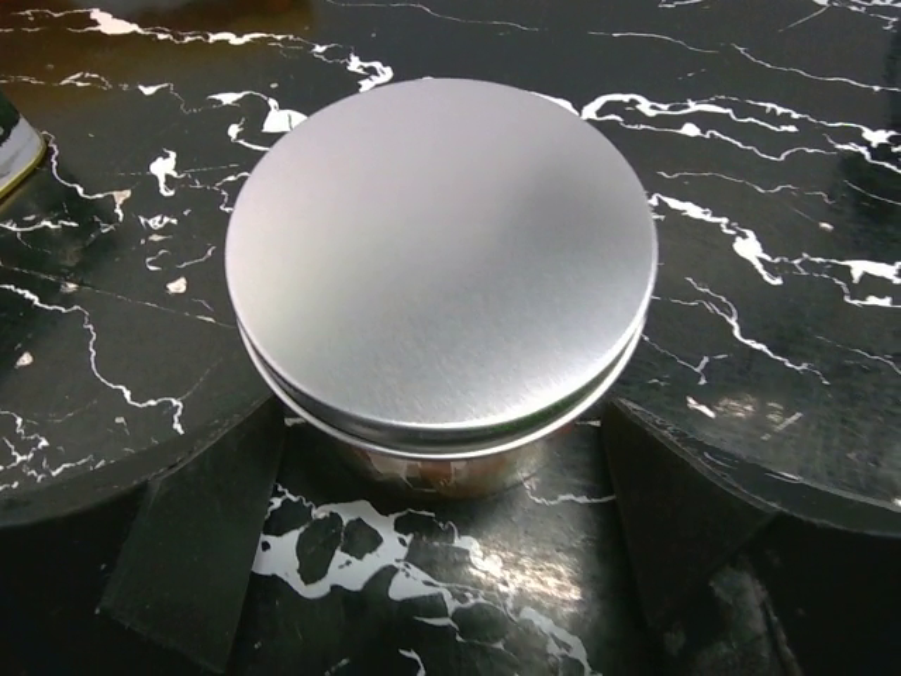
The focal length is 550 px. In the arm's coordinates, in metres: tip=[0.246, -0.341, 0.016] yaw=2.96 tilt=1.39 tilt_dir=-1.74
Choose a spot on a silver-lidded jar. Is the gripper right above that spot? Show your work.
Silver-lidded jar: at (442, 245)
Where the gripper would land: (445, 414)
Offset right in the picture ≈ 0.002 m
Offset up in the picture ≈ 0.007 m
Picture right, in the arm's axes = (cos(yaw), sin(yaw)) = (cos(2.96), sin(2.96)) = (-0.984, 0.181)
Picture up, in the arm's axes = (-sin(yaw), cos(yaw)) = (-0.181, -0.984)
Move = offset right × picture right + offset up × picture up = 0.002 × (-0.984, 0.181) + 0.007 × (-0.181, -0.984) = (-0.003, -0.007) m
Goal = tip + move = (0.246, -0.341) + (-0.003, -0.007) = (0.243, -0.348) m
Length of the move = √((-0.003)² + (-0.007)²) = 0.008 m
Lined up (within 0.02 m)? 0.008 < 0.02, so yes
